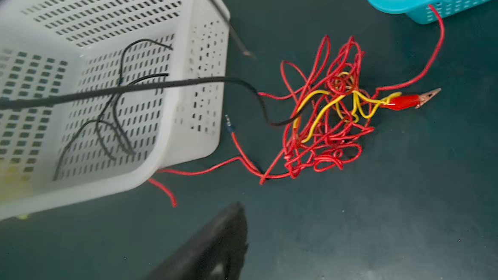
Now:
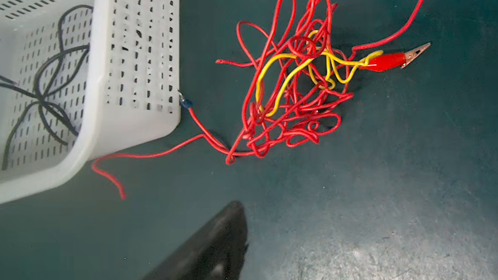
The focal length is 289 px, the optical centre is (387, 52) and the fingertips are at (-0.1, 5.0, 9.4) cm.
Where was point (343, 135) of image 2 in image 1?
[362, 164]
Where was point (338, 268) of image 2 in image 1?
out of view
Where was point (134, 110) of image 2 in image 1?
[190, 131]
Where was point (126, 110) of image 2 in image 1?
[184, 130]
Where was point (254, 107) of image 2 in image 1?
[293, 133]
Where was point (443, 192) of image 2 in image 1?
[449, 220]
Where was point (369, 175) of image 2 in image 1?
[385, 202]
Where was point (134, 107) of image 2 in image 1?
[190, 127]
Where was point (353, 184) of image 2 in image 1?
[369, 209]
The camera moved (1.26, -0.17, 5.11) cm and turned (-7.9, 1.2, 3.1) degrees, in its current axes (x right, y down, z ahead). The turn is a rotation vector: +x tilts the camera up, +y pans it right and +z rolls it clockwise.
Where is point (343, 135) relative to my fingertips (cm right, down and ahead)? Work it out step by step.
In image 1: (362, 164)
Lens distortion: small
Without the rotation = (362, 164) rotated by (7.9, -1.2, -3.1) degrees = (362, 122)
Shift in x = 362 - 343 = 19 px
Pixels from centre = 362 - 387 = -25 px
Depth = (focal length × move right - pixels from centre × move ahead) / shift = (289 × 1.26 - (-25) × 5.11) / 19 = (364.14 - (-127.75)) / 19 = 491.89 / 19 = 25.9 cm
Right of the camera ≈ -4.0 cm
Down from the camera ≈ 7.0 cm
From the fingertips = (right, down, depth) - fingertips = (-4.0, 7.0, 25.9) - (-0.1, 5.0, 9.4) = (-3.9, 2.0, 16.5) cm
If I closed now, would that point be between the fingertips? no
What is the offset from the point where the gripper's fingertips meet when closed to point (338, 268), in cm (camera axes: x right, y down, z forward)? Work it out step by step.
In image 1: out of view, so can't triangulate
Depth by eye ≈ 24.0 cm
Right of the camera ≈ -4.1 cm
Down from the camera ≈ 16.8 cm
From the fingertips = (right, down, depth) - fingertips = (-4.1, 16.8, 24.0) - (-0.1, 5.0, 9.4) = (-4.0, 11.8, 14.6) cm
If I closed now, would that point be between the fingertips? no
